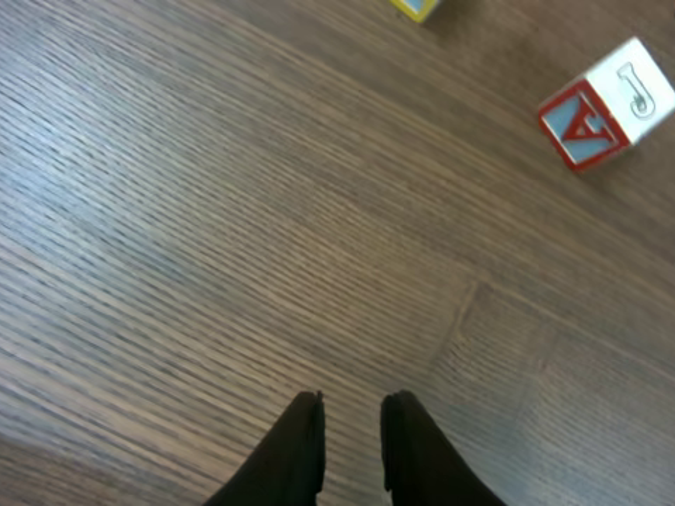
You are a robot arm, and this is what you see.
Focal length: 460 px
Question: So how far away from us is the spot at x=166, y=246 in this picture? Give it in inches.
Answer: Roughly 5.7 inches from the viewpoint.

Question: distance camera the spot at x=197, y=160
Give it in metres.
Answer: Roughly 0.150 metres from the viewpoint.

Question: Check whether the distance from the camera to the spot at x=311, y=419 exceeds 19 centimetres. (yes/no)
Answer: No.

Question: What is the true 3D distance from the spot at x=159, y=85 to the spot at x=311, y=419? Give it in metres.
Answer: About 0.121 metres.

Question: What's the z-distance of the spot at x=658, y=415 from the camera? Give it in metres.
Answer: It's roughly 0.172 metres from the lens.

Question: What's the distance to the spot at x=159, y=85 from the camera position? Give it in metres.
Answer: 0.151 metres from the camera.

